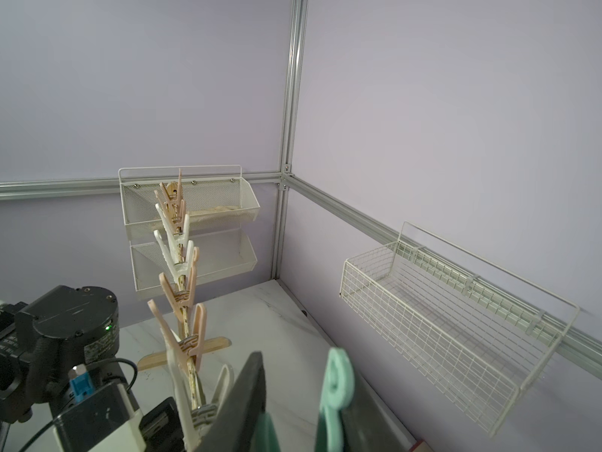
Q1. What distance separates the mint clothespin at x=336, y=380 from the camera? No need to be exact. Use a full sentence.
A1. The estimated depth of the mint clothespin at x=336, y=380 from the camera is 8 centimeters.

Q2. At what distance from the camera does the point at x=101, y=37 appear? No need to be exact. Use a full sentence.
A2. The point at x=101, y=37 has a depth from the camera of 52 centimeters.

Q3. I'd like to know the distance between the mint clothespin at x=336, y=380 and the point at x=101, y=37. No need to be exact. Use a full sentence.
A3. Measured in 3D, the distance from the mint clothespin at x=336, y=380 to the point at x=101, y=37 is 75 centimeters.

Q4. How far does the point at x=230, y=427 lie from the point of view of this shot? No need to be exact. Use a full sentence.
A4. Looking through the camera, the point at x=230, y=427 is about 6 centimeters away.

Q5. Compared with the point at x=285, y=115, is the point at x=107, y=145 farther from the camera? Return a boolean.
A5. false

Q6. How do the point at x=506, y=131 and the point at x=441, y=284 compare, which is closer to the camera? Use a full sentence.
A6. Between the point at x=506, y=131 and the point at x=441, y=284, the one closer to the camera is the point at x=506, y=131.

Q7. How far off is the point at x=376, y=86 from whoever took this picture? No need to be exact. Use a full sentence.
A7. The z-distance from the camera to the point at x=376, y=86 is 55 centimeters.

